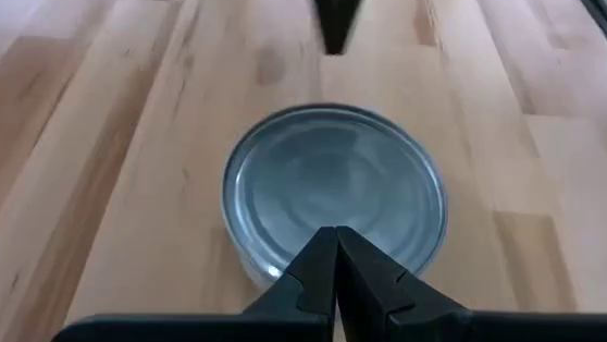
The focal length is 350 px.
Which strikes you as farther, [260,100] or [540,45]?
[540,45]

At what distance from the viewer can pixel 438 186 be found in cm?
13.4

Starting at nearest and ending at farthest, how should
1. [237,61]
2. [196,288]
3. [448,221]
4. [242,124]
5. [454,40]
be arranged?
[196,288] < [448,221] < [242,124] < [237,61] < [454,40]

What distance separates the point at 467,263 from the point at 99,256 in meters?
0.16

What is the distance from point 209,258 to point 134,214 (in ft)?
0.13

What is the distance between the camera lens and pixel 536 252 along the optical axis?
0.16 m

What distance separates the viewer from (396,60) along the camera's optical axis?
23.1cm

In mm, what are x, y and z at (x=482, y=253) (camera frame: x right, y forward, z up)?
(82, 159, -38)

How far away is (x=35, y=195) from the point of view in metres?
0.16

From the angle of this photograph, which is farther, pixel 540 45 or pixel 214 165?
pixel 540 45

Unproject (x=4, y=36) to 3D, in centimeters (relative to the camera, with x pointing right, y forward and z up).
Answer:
(-17.8, 21.2, 8.0)

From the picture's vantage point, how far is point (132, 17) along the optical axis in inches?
9.15

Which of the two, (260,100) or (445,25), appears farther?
(445,25)

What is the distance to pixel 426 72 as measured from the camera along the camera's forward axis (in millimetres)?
227

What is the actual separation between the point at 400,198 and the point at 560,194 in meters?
0.11

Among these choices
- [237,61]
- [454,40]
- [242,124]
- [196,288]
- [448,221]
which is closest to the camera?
[196,288]

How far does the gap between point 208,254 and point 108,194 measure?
56 mm

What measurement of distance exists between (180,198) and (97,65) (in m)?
0.11

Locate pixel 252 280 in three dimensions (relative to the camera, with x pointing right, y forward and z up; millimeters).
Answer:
(-21, 143, -45)

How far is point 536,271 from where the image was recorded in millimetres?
156

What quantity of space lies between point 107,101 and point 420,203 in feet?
0.55

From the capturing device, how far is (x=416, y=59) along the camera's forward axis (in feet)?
0.77

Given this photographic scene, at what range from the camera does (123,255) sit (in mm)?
145
